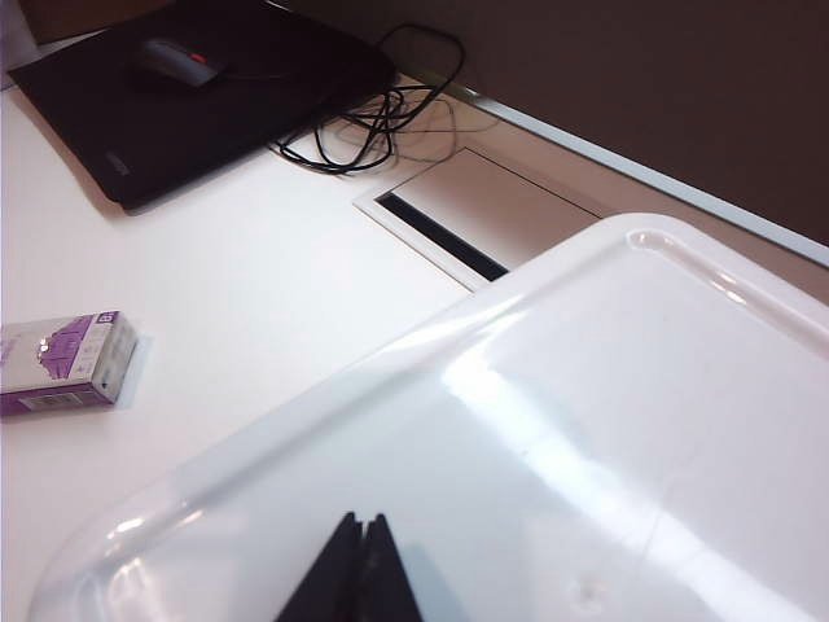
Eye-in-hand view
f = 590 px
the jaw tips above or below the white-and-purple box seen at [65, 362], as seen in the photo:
below
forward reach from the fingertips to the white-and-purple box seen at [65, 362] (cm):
20
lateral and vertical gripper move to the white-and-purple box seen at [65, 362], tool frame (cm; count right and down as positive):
(-19, 12)
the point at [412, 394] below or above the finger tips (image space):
above
